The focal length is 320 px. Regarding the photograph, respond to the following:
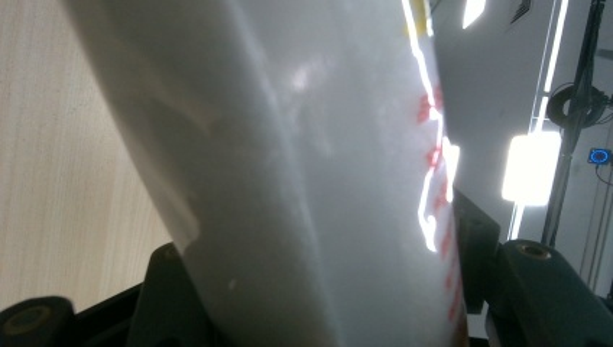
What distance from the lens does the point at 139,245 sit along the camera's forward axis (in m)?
0.274

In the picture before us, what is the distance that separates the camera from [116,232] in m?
0.237

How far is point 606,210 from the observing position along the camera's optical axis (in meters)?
1.290

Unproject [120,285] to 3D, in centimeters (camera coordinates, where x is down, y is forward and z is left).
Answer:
(9.2, 25.5, 15.1)

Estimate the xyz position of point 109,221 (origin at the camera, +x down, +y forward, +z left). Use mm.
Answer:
(35, 226, 142)

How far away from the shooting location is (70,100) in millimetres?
174

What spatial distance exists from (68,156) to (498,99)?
1964mm

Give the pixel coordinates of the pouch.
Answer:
(304, 174)

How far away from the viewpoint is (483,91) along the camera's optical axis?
5.831 feet

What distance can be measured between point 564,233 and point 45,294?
5.770 ft

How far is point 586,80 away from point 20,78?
1.026 meters

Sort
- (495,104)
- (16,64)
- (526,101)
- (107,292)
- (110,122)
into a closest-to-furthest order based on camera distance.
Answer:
(16,64), (110,122), (107,292), (526,101), (495,104)

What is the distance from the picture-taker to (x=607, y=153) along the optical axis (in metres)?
0.998

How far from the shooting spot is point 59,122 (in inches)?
6.69

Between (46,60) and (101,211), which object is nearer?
(46,60)

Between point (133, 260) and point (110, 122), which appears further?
point (133, 260)

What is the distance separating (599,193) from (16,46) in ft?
5.746

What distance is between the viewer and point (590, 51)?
31.09 inches
